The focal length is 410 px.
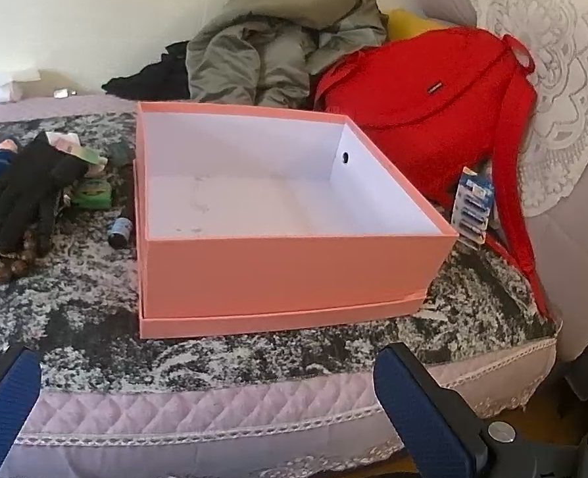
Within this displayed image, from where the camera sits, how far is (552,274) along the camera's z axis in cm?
66.4

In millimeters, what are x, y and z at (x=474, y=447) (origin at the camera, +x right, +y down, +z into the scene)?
(42, 44, 74)

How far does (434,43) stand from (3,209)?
0.85 meters

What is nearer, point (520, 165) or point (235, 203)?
point (235, 203)

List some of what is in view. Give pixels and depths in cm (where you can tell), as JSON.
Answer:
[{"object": "olive jacket", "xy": [274, 56], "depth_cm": 76.1}, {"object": "empty pink box", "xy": [283, 214], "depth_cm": 60.4}, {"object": "black glove", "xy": [26, 195], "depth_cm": 43.2}, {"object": "small dark bottle", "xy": [120, 234], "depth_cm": 47.3}, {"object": "brown bead bracelet", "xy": [0, 263]}]

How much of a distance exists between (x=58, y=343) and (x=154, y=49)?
844 mm

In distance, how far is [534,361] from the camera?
577mm

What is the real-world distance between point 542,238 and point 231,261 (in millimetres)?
646

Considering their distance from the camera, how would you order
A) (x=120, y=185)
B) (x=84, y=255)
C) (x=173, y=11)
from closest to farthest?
(x=84, y=255) → (x=120, y=185) → (x=173, y=11)

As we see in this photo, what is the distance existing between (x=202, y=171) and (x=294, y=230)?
18.1cm

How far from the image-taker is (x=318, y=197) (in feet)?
2.18

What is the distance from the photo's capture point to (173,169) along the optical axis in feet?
2.00

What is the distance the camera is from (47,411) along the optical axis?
0.30 metres

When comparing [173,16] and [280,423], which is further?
[173,16]

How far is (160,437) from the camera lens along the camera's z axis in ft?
1.11

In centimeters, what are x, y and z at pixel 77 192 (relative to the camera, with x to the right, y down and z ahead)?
(-30.8, -6.7, 51.7)

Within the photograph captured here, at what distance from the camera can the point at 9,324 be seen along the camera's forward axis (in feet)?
1.11

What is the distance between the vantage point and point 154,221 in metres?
0.52
